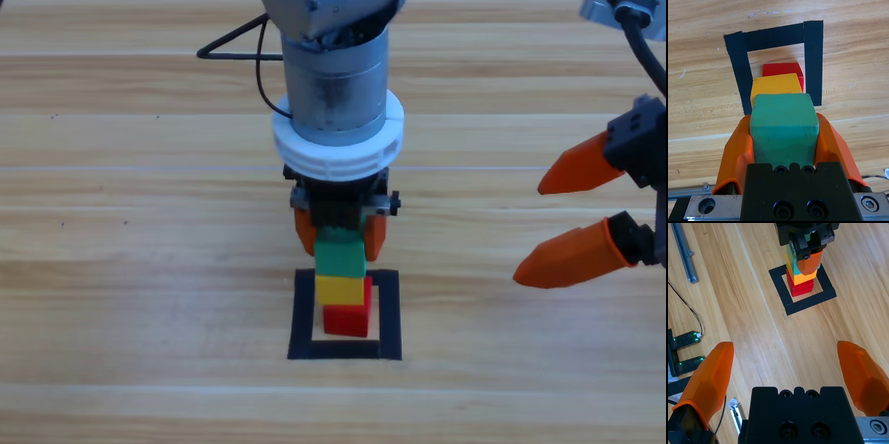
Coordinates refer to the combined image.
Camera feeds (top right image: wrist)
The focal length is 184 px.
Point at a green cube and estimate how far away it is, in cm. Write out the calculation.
Location: (784, 123)
Edges: (750, 132), (818, 130)
Span in pixels = √((818 - 750)² + (132 - 130)²) = 68 px
Actual span ≈ 4.1 cm
Depth = focal length · actual span / span in pixels = 184 · 4.1 / 68 = 11.1 cm
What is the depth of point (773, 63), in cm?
20.7
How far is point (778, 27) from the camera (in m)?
0.186
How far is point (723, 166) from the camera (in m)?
0.094
